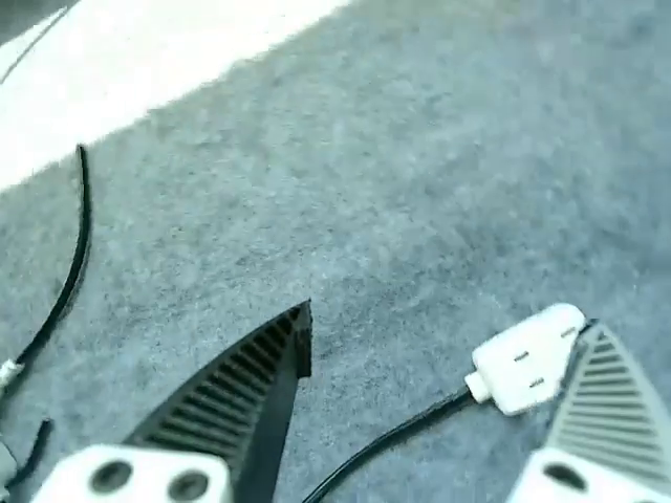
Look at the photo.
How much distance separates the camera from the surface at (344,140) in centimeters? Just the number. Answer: 23.5
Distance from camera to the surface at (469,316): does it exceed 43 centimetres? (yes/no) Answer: No.
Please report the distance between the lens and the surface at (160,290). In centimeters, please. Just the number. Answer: 24.2
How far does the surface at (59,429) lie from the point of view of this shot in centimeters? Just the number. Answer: 24.3
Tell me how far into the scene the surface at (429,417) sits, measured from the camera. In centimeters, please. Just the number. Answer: 21.9
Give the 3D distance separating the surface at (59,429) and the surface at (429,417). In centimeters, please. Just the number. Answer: 18.6
